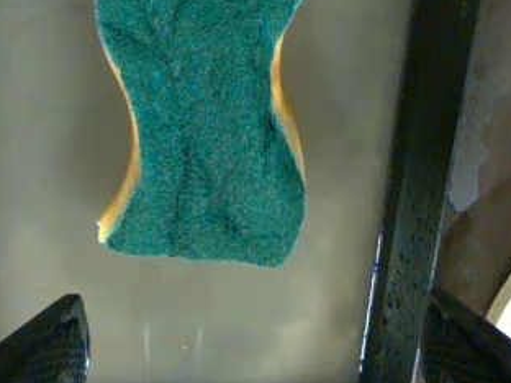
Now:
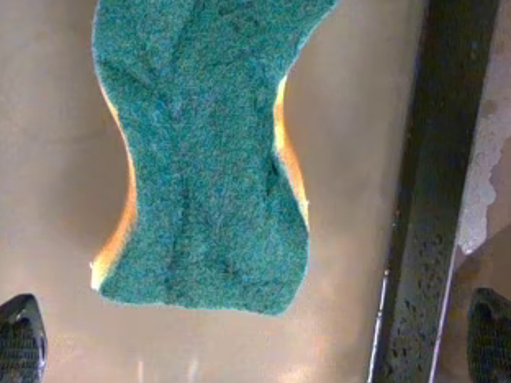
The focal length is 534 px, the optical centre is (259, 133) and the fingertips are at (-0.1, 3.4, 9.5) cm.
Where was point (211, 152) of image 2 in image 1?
[211, 110]
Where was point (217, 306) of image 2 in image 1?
[218, 259]
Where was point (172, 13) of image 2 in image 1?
out of view
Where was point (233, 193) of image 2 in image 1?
[232, 150]
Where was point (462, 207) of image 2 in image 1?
[452, 165]
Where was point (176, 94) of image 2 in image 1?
[176, 54]
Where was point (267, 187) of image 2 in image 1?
[265, 143]
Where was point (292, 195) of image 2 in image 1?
[289, 151]
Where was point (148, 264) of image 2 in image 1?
[152, 218]
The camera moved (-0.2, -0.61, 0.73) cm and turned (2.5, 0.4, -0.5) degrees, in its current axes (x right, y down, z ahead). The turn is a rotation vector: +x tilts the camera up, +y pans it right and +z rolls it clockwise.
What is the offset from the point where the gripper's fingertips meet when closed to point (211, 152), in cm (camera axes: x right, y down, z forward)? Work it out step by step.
In image 1: (211, 110)
Lens distortion: small
With the camera's turn undone = (211, 110) rotated by (-2.5, -0.4, 0.5) degrees = (207, 133)
Parallax in y = 133 - 152 = -19 px
Pixels from centre = 133 - 133 = 0 px
Depth = (focal length · move down - pixels from centre · move ahead) / parallax = (534 · (-0.61) - 0 · 0.73) / (-19) = (-325.74 - 0) / (-19) = -325.74 / (-19) = 17.1 cm
Right of the camera = (x - centre x) · depth / focal length = (211 - 259) · 17.1 / 534 = -1.5 cm
Down from the camera = (y - centre y) · depth / focal length = (152 - 133) · 17.1 / 534 = 0.6 cm
From the fingertips = (right, down, depth) - fingertips = (-1.5, 0.6, 17.1) - (-0.1, 3.4, 9.5) = (-1.4, -2.8, 7.6) cm
If I closed now, would that point be between the fingertips? no
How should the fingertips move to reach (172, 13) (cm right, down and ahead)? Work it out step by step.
In image 1: out of view, so can't triangulate
Depth by eye ≈ 16.0 cm
Right of the camera = (x - centre x) · depth / focal length = (172 - 259) · 16.0 / 534 = -2.6 cm
Down from the camera = (y - centre y) · depth / focal length = (13 - 133) · 16.0 / 534 = -3.6 cm
From the fingertips = (right, down, depth) - fingertips = (-2.6, -3.6, 16.0) - (-0.1, 3.4, 9.5) = (-2.5, -7.0, 6.5) cm
If I closed now, would that point be between the fingertips? no
